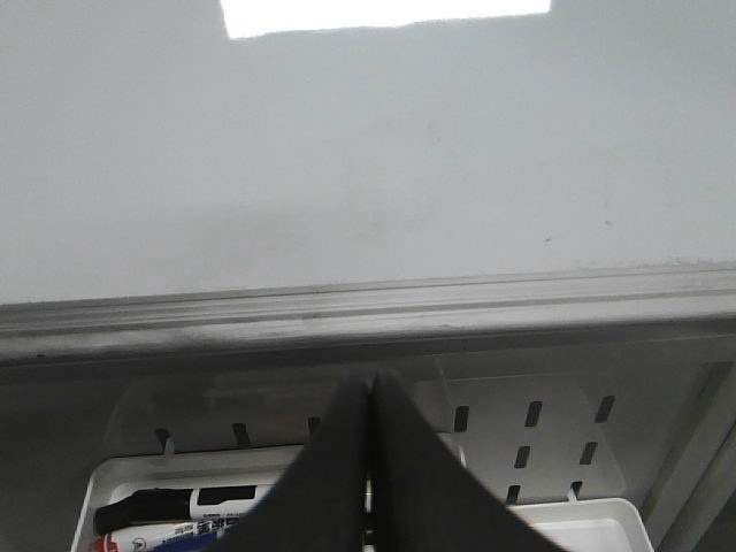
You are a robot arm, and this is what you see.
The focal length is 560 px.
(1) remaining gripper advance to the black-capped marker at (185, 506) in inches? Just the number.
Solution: 5.2
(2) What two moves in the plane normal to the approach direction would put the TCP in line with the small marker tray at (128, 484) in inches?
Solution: left 5.1 / down 5.9
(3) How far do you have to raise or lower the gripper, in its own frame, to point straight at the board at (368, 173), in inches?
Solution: up 1.2
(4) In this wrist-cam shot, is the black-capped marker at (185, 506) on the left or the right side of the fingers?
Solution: left
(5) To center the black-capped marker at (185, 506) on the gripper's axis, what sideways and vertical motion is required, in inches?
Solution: left 3.7 / down 5.8
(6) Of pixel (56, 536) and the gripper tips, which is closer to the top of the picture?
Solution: the gripper tips
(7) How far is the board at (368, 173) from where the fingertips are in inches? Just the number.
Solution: 4.3
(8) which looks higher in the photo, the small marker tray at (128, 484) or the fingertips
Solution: the fingertips
